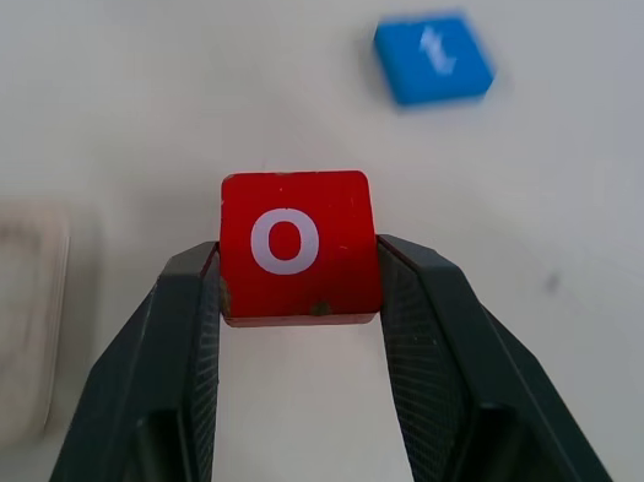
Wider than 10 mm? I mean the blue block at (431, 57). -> Yes
